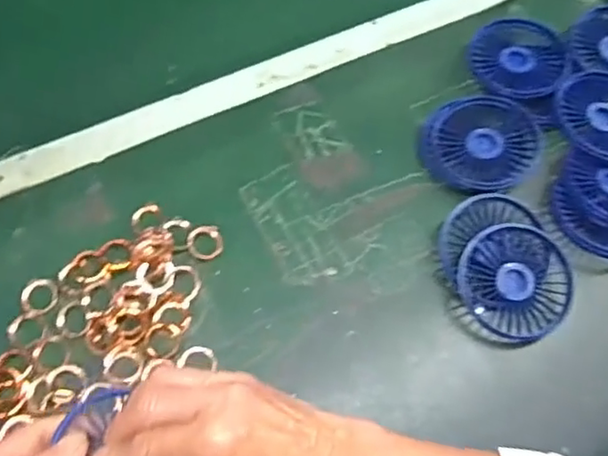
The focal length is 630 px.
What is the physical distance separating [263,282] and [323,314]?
2.16 inches

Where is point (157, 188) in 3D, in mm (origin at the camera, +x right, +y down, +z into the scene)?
(-124, -34, 526)

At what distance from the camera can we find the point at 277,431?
0.340 meters

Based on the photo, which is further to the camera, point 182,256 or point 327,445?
point 182,256

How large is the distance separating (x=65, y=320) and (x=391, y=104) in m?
0.334

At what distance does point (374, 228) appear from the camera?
0.523 m

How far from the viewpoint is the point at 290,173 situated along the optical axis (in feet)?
1.777

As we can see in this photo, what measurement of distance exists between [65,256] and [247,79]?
0.754ft

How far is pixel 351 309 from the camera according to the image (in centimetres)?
49.6

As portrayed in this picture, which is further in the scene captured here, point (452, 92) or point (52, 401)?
point (452, 92)

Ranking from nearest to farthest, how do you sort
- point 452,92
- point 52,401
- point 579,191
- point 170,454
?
1. point 170,454
2. point 52,401
3. point 579,191
4. point 452,92

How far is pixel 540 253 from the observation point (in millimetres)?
499

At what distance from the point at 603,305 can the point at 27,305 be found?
454 mm

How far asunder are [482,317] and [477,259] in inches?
1.76

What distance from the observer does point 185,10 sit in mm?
826

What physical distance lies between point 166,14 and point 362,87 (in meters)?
0.363

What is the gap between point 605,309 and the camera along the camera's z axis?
0.500 meters

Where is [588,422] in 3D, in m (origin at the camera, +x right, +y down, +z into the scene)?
(0.211, 0.144, 0.470)

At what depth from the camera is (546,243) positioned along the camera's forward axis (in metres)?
0.502

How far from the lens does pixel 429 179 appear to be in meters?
0.537

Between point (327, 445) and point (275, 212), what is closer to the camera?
point (327, 445)

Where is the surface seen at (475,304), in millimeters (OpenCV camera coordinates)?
(133, 59, 488)

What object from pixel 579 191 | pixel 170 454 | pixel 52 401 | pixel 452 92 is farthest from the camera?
pixel 452 92
